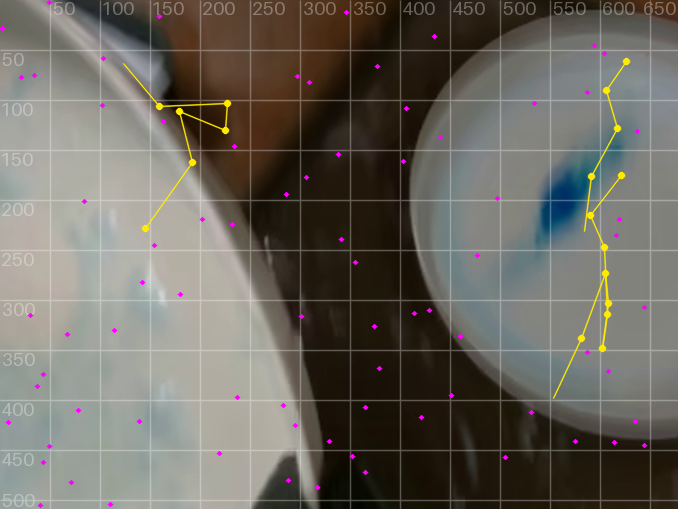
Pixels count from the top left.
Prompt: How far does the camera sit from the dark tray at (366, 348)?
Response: 11.6 inches

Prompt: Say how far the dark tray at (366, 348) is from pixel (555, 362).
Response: 3.3 inches

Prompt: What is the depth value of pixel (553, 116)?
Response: 12.5 inches

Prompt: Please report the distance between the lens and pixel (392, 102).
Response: 12.7 inches

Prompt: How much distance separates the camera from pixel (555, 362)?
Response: 11.5 inches

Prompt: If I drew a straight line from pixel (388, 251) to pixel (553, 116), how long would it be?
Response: 4.2 inches

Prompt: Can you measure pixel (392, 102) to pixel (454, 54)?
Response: 1.6 inches

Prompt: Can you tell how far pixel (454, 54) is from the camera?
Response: 12.9 inches

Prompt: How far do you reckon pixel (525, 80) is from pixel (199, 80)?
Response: 6.4 inches

